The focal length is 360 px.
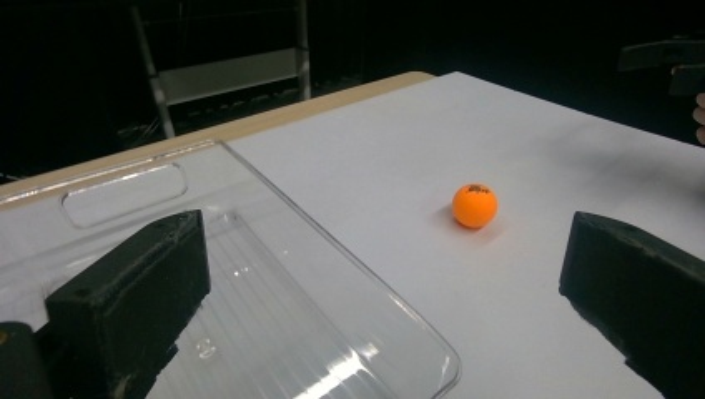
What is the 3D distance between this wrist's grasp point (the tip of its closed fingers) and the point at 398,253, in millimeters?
208

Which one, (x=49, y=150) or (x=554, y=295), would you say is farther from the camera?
(x=49, y=150)

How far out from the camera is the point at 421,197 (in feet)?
1.255

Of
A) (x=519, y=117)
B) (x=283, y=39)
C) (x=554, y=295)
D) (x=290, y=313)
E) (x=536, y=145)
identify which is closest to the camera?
(x=290, y=313)

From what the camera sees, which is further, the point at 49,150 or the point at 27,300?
the point at 49,150

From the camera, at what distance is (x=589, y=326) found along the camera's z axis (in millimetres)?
262

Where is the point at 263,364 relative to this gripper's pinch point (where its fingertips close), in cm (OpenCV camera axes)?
(-6.7, 9.8, 11.6)

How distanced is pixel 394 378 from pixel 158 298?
197mm

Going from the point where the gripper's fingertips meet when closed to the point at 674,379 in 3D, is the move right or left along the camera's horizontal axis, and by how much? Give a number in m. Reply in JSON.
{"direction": "right", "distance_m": 0.039}

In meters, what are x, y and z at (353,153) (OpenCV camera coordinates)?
(0.001, -0.057, 0.449)

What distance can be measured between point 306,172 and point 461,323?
23.4 cm

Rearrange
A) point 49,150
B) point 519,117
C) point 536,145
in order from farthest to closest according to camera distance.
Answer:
point 49,150 → point 519,117 → point 536,145

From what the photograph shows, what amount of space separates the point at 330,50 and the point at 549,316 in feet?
7.295

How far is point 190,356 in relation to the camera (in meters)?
0.233

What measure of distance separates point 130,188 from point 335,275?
0.625ft

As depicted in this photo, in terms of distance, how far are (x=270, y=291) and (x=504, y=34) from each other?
1.014 metres

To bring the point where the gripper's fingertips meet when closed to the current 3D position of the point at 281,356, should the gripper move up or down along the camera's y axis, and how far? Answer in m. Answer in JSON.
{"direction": "down", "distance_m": 0.095}

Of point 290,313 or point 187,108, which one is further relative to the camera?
point 187,108

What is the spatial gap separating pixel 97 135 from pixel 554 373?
4.798 feet

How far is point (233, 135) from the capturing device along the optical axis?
1.700ft

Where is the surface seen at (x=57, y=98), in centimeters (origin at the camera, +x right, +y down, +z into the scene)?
(-93.3, -31.9, 113.1)

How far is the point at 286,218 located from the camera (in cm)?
34.7

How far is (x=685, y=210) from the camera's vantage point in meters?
0.375

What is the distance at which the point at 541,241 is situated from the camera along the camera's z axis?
0.332m

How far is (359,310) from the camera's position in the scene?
0.878 feet

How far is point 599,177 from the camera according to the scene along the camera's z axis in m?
0.423

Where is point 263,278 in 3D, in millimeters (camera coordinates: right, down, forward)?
(-71, 62, 287)
